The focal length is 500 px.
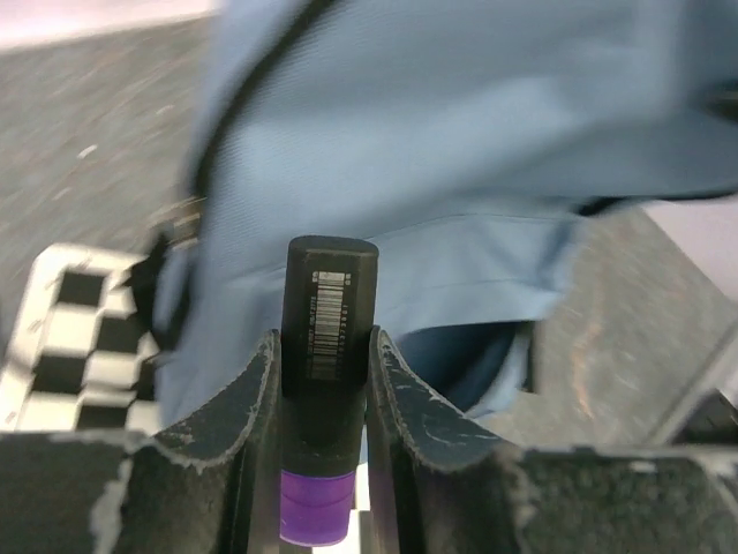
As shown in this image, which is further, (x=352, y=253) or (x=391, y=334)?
(x=391, y=334)

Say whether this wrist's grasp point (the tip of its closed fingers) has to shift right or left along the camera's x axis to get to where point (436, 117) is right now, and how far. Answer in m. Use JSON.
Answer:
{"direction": "right", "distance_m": 0.034}

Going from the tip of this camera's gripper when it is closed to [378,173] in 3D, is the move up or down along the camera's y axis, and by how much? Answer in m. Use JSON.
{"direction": "up", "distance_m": 0.055}

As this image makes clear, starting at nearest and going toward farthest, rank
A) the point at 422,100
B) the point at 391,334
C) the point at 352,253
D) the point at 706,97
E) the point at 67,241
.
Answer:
the point at 352,253
the point at 422,100
the point at 706,97
the point at 391,334
the point at 67,241

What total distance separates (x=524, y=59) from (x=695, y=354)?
0.624 metres

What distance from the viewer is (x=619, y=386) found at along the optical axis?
57.0 centimetres

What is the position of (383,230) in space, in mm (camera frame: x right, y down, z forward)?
(5, -19, 202)

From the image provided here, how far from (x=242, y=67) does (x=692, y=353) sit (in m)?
0.676

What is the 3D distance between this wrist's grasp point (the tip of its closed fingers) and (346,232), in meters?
0.052

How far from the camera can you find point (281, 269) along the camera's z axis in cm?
19.3

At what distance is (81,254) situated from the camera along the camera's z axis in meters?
0.416

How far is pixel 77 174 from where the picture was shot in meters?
0.451

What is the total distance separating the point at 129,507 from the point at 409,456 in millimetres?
38

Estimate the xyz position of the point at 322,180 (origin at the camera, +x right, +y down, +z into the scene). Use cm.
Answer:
(-1.6, -3.3, 17.2)

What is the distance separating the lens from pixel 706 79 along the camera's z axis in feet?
0.578

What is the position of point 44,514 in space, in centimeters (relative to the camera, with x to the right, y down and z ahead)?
(-2.0, 1.4, 2.9)

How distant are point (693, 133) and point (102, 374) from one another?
1.319 feet

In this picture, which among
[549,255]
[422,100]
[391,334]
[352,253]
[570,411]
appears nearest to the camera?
[352,253]

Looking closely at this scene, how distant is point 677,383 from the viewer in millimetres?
604

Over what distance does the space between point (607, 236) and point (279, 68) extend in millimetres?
643

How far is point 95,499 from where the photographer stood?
3.2 centimetres

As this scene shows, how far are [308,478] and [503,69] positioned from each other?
5.28 inches

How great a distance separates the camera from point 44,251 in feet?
1.332

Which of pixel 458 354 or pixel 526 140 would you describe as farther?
pixel 458 354

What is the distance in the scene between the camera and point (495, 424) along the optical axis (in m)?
0.487

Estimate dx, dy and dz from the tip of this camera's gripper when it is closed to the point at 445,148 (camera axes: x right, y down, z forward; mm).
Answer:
(38, -63, 23)

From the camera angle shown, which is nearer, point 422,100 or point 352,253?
point 352,253
